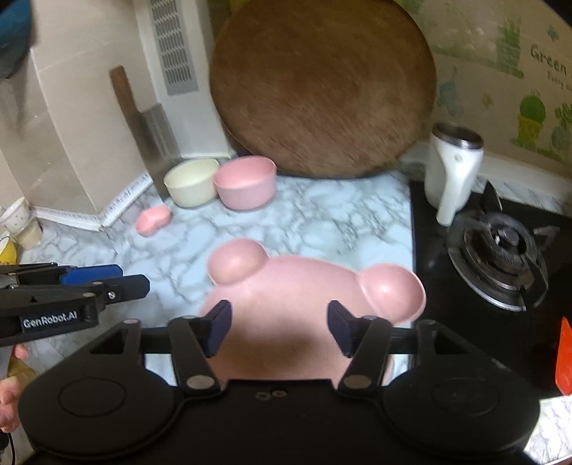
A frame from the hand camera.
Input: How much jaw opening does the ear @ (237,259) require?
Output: About 5.1 centimeters
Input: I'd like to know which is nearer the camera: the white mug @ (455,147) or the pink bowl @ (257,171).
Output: The white mug
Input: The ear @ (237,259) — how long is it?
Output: About 7.1 centimeters
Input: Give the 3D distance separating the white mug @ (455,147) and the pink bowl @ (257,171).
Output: About 35.7 centimeters
